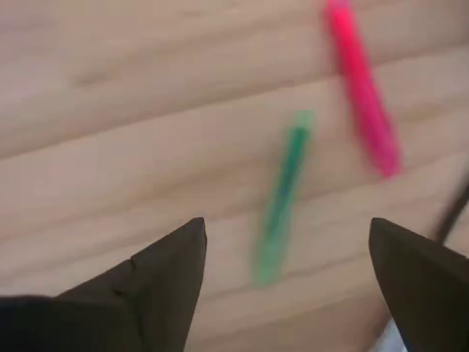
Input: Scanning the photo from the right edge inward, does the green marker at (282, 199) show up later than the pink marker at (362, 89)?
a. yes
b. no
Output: a.
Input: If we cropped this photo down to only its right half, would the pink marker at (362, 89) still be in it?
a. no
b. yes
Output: b.
